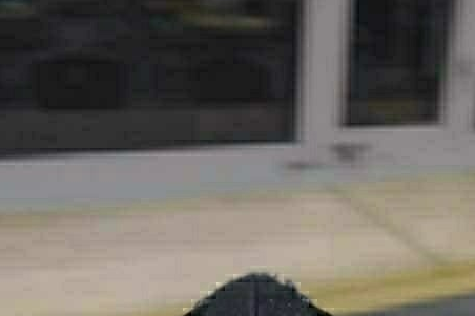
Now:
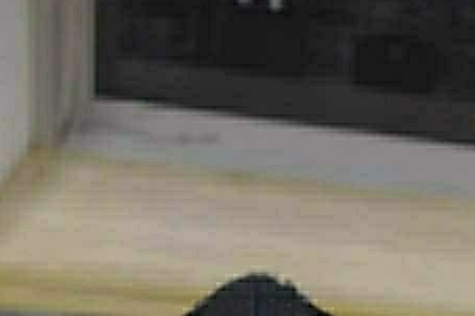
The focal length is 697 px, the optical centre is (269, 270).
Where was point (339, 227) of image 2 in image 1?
[12, 254]
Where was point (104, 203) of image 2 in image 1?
out of view
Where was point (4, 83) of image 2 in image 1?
out of view
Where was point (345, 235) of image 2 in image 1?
[18, 262]
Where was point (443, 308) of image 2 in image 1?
[120, 311]
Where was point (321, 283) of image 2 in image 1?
out of view
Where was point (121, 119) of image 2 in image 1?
out of view
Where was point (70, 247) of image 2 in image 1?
out of view
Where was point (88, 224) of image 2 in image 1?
out of view
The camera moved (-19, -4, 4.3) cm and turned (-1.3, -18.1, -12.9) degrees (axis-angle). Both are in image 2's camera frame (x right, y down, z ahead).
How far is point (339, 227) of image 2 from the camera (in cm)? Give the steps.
In image 1: (12, 254)
Lens distortion: small
Corrected for the turn = (12, 254) rotated by (1.3, 18.1, 12.9) degrees = (252, 210)
Shift in x = 252 - 339 = -87 px
Pixels from centre = 252 - 269 = -17 px
Depth = (focal length · move right - pixels from centre · move ahead) / shift = (697 · (-19) - (-17) · 4.3) / (-87) = (-13243 - (-73.1)) / (-87) = -13169.9 / (-87) = 151.4 cm
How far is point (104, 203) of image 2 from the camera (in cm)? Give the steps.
In image 1: out of view, so can't triangulate
Depth by eye ≈ 144.4 cm
